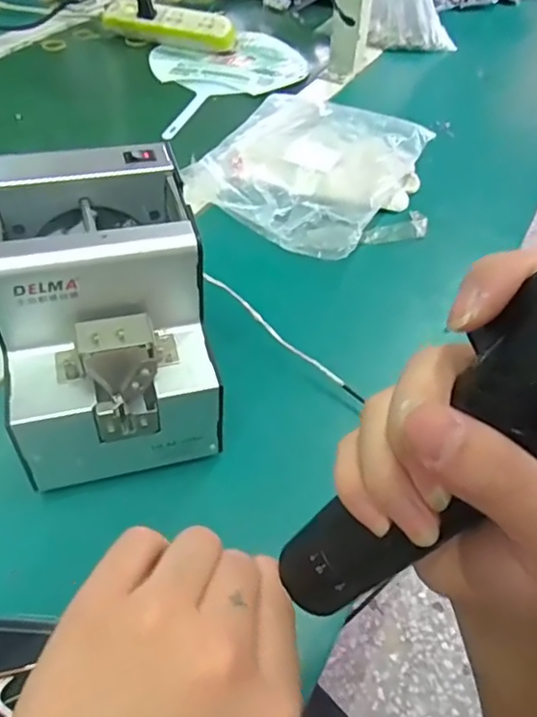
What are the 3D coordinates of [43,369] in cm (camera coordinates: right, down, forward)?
(-13.5, 0.6, 35.0)

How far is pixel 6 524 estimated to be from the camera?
1.217ft

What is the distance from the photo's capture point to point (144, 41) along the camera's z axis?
904 mm

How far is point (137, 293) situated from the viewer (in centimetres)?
36.0

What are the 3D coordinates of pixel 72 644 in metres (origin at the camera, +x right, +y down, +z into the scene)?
(-0.062, 0.090, 0.183)

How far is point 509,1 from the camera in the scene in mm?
1127

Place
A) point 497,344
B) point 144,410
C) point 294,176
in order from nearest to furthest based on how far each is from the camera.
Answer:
point 497,344
point 144,410
point 294,176

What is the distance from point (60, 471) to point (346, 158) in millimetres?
463

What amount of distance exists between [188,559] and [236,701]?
0.160 ft

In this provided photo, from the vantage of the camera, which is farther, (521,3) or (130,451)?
(521,3)

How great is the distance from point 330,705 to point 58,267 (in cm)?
46.1

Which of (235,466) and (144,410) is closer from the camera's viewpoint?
(144,410)

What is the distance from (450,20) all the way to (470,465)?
1100 mm

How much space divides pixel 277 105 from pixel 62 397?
51.1 centimetres

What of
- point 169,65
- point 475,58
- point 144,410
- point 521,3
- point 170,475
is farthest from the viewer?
point 521,3

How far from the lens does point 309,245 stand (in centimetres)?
56.4

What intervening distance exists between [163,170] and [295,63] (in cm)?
60.3

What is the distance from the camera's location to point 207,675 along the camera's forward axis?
0.553 ft

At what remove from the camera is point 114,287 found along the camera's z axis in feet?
1.144

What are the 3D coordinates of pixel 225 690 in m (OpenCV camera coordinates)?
(-0.013, 0.097, 0.170)

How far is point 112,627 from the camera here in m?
0.181

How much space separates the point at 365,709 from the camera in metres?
1.011

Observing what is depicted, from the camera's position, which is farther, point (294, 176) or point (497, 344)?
point (294, 176)
